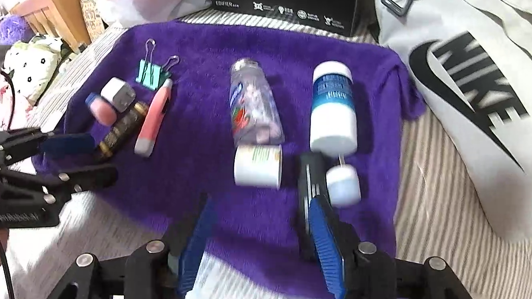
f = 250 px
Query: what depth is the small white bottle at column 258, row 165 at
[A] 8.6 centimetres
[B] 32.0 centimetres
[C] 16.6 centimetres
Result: [C]
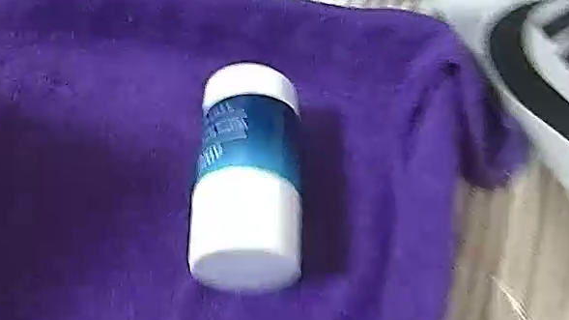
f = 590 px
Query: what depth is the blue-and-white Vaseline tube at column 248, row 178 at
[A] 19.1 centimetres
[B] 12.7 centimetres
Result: [A]
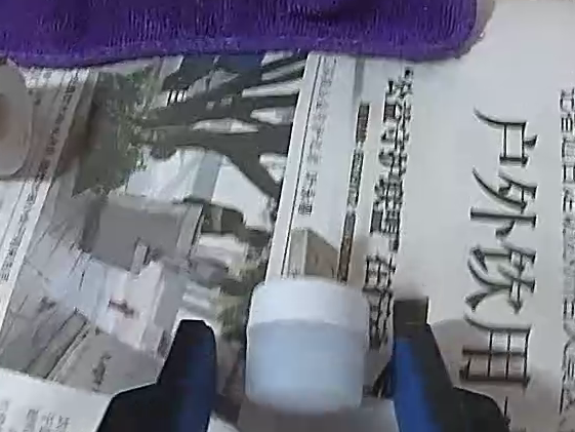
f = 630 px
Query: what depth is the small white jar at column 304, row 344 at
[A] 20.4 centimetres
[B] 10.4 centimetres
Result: [B]
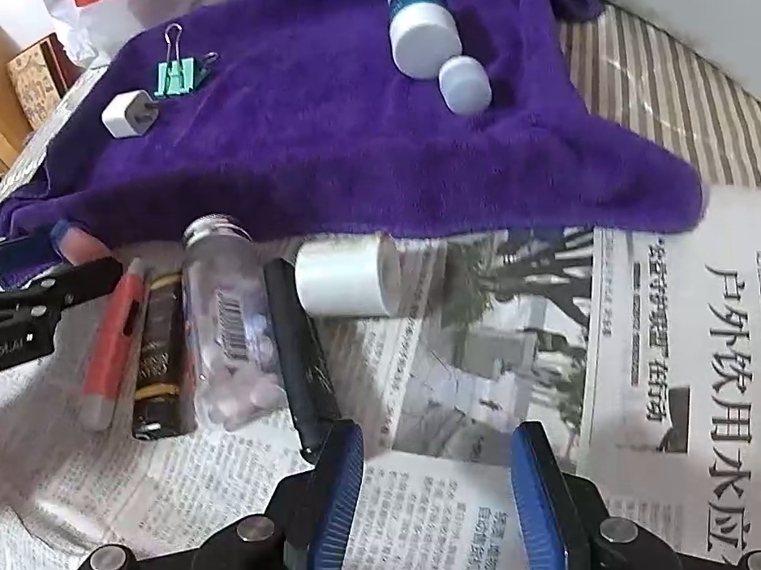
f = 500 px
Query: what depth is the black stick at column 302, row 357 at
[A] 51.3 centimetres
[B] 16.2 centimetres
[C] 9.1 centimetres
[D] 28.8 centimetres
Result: [B]
